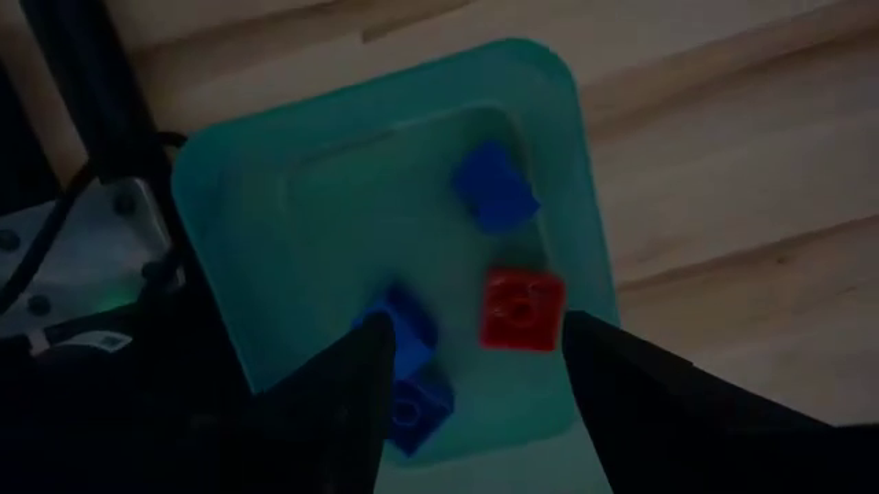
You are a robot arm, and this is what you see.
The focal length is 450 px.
Prompt: What advance is still needed to bring the fingertips level with the red block at (522, 309)? (Unit: inches)
Response: 3.0

Prompt: does the tool need to go right to center on the red block at (522, 309)
Yes or no?
Response: Yes

